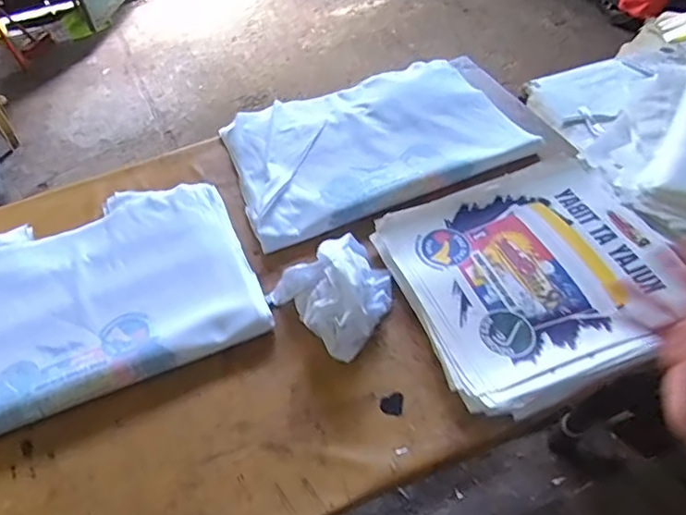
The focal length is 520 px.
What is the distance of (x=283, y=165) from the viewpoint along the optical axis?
97.4 cm

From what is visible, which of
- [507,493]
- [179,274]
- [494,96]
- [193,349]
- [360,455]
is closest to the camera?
[360,455]

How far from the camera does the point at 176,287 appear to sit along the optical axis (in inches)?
32.48

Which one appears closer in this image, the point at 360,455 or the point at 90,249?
the point at 360,455

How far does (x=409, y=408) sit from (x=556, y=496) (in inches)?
29.92

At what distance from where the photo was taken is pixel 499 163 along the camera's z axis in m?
0.958

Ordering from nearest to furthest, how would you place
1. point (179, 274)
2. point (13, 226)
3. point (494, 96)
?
point (179, 274) → point (13, 226) → point (494, 96)

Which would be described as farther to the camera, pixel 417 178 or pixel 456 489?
pixel 456 489

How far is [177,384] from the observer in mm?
751

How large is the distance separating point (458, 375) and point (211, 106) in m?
2.192

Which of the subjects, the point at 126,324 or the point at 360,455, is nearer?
the point at 360,455

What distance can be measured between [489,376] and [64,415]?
23.48 inches

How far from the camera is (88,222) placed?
932mm

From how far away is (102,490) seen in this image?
2.194ft

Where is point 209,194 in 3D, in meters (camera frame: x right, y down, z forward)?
(-0.253, -0.118, 0.961)

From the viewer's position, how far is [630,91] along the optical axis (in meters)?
1.081

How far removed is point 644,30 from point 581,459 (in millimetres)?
1615

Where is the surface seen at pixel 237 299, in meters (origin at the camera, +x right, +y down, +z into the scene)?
(-0.166, 0.064, 0.804)

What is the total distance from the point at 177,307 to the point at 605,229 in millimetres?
681

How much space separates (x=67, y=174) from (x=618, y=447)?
231.1cm

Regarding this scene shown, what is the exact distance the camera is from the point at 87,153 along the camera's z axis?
235.4cm

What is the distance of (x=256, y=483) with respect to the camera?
0.671 m

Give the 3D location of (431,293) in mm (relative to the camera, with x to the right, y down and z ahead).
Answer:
(129, 53, 797)
